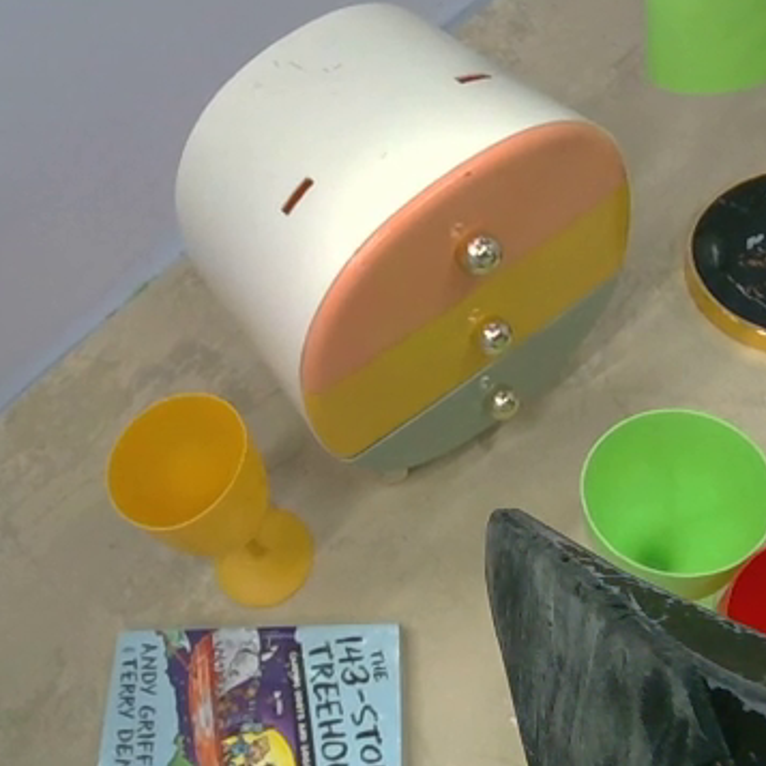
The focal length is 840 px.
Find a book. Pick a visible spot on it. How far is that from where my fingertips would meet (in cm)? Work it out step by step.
Where the fingertips would meet: at (234, 532), depth ≈ 14.8 cm
Book: at (243, 732), depth ≈ 52.6 cm
Ahead = object depth - fingertip depth = 52.6 - 14.8 = 37.8 cm
Right of the fingertips ≈ -1.6 cm
Down from the fingertips ≈ 19.1 cm
Distance = √(ahead² + right² + down²) = √(37.8² + (-1.6)² + 19.1²) = 42.4 cm
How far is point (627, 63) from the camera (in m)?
0.741
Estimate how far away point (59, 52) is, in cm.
61.6
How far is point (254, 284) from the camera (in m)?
0.467
